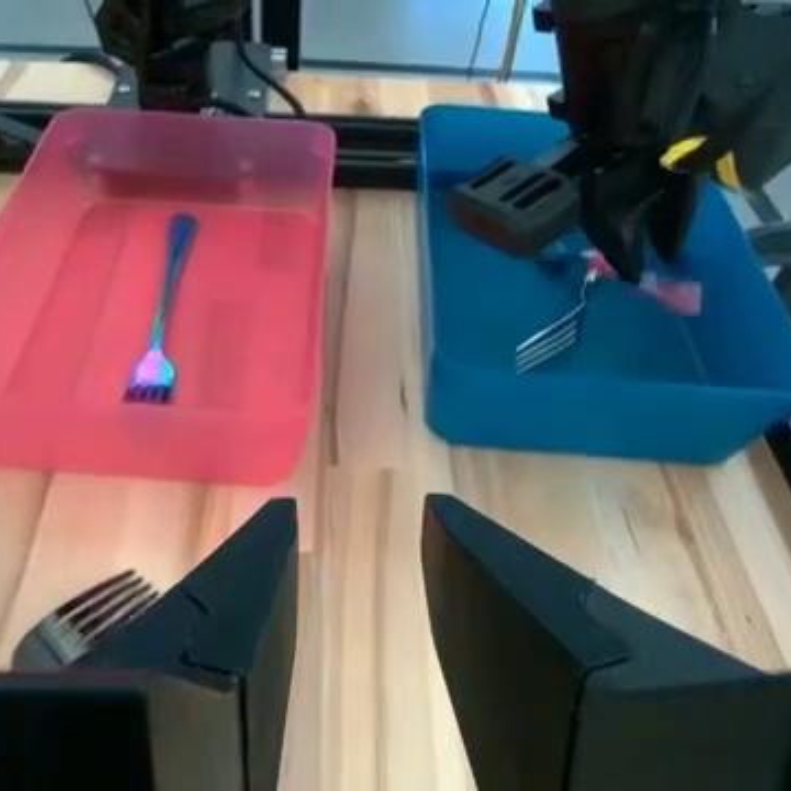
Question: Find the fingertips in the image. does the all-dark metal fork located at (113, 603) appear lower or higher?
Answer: lower

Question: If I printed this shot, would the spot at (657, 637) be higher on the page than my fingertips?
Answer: no

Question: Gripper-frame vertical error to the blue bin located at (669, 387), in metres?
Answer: down 0.055

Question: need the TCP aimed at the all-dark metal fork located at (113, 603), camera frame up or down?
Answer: down

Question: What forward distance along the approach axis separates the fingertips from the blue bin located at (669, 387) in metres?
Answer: 0.215

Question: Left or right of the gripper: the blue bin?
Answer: right

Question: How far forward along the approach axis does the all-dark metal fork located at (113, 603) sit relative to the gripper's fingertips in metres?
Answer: 0.168

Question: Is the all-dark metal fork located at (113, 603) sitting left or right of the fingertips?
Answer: left

